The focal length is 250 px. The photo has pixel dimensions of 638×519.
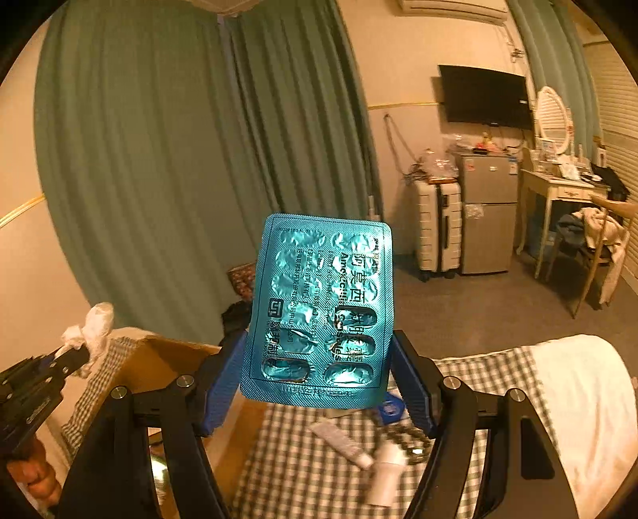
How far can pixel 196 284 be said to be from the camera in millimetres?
1192

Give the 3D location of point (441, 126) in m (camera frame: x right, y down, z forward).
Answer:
(0.841, -0.970, 1.331)

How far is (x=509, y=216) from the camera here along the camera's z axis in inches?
45.68

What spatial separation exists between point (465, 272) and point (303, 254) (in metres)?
1.64

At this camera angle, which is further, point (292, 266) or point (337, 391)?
point (292, 266)

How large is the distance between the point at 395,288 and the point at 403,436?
133.1 centimetres

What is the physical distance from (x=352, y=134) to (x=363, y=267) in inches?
69.08

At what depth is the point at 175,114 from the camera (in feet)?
3.25

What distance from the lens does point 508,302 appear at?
3.768ft

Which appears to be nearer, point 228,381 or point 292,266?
point 228,381

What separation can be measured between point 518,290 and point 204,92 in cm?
239.9

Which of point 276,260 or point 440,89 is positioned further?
point 440,89

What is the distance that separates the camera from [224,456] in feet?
0.76

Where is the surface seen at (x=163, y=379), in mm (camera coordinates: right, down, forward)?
(-307, 219, 381)

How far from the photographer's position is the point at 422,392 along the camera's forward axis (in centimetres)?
6.9

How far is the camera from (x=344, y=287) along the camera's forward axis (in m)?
0.12

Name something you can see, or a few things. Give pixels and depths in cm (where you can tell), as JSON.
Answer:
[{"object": "white bottle", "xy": [385, 475], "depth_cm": 21.5}, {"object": "white tube", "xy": [343, 441], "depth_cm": 28.8}, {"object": "bead bracelet", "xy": [403, 439]}, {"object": "box", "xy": [160, 367], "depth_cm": 37.9}]

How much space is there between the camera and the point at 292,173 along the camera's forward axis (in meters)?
1.85
